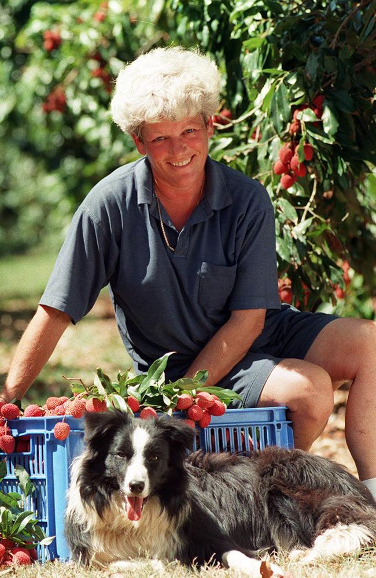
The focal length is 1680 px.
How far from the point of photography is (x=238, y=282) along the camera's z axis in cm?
676

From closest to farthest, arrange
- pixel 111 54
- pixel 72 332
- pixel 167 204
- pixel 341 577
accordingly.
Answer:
pixel 341 577 → pixel 167 204 → pixel 111 54 → pixel 72 332

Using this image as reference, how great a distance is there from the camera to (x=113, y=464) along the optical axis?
5.16 m

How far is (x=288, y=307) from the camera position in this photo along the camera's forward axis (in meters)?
7.37

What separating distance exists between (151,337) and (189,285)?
300mm

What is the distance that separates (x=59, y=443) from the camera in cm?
568

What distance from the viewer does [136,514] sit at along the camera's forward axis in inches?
200

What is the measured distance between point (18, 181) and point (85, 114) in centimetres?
3404

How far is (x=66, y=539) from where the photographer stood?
5559mm

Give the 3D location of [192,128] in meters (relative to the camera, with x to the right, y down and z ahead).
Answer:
(0.02, -0.63, 6.54)

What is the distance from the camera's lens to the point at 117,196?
6.68m

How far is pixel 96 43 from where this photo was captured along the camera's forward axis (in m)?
12.1

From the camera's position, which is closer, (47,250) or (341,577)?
(341,577)

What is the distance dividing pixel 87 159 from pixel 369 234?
376 inches

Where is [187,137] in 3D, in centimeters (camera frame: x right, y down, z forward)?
(0, -59, 652)

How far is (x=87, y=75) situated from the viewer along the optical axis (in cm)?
1273

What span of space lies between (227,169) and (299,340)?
80 cm

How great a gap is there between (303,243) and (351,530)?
8.83ft

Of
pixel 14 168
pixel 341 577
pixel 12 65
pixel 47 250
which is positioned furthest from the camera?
pixel 47 250

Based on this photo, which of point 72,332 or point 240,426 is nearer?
point 240,426

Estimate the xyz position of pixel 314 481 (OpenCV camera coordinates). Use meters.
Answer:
(0.44, 0.66, 5.75)

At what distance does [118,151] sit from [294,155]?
6100mm

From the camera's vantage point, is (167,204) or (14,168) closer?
(167,204)
